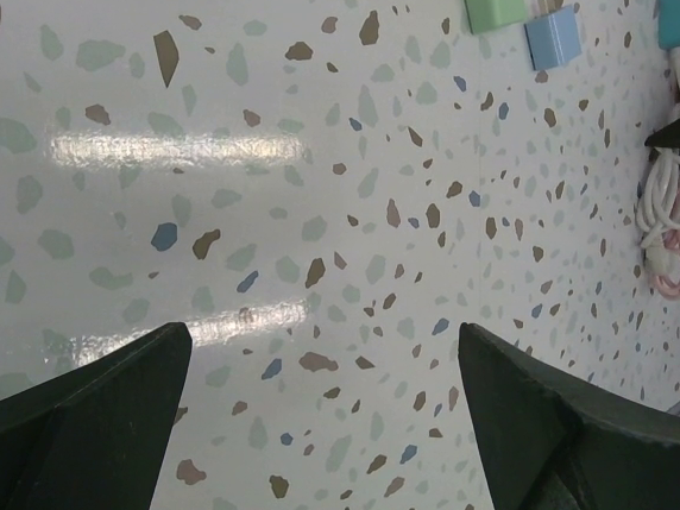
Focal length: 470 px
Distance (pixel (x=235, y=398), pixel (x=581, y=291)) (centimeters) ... 39.3
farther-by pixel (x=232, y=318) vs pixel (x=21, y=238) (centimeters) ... 6.1
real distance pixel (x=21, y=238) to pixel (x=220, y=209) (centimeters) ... 9.3
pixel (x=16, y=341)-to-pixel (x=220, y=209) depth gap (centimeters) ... 4.8
